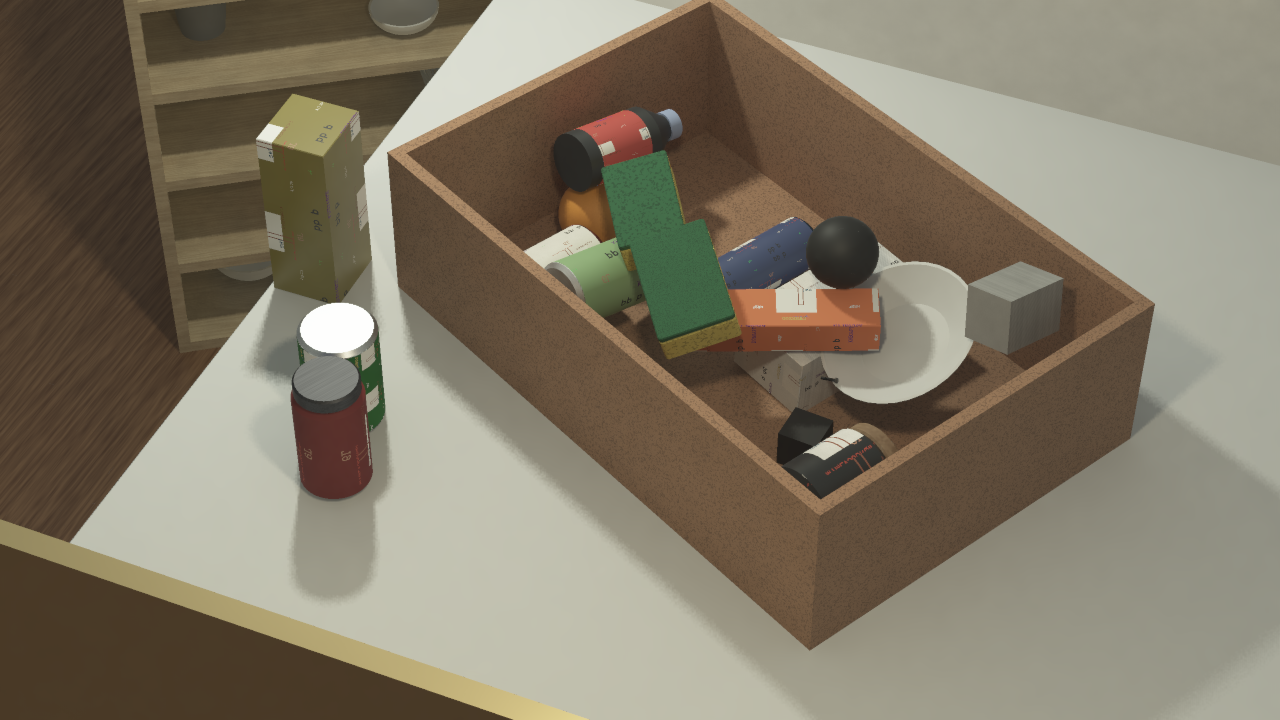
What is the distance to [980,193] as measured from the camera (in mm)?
2477

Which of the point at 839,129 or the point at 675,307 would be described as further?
the point at 839,129

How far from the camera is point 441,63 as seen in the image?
3631mm

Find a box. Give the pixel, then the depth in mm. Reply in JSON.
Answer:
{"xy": [804, 320], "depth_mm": 2434}

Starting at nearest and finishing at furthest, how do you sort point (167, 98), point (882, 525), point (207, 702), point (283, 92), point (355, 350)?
1. point (207, 702)
2. point (882, 525)
3. point (355, 350)
4. point (167, 98)
5. point (283, 92)

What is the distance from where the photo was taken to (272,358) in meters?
2.562

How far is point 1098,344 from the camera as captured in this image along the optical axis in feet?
7.683

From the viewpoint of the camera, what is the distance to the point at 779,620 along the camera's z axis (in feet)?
7.618

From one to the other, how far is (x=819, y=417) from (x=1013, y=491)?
7.47 inches

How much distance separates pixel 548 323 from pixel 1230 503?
0.637 metres

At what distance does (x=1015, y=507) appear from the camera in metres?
2.410

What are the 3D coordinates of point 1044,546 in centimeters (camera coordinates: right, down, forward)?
(36.0, 16.6, 239.1)

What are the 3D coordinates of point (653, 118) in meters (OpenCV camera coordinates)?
(0.013, -0.235, 2.621)

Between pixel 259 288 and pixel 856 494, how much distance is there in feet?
6.282

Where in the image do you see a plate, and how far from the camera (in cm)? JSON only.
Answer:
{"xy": [907, 335], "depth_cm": 246.1}

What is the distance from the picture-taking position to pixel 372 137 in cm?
373.8

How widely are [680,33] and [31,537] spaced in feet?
3.324

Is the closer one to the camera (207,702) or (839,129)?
(207,702)

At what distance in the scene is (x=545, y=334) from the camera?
242.9cm
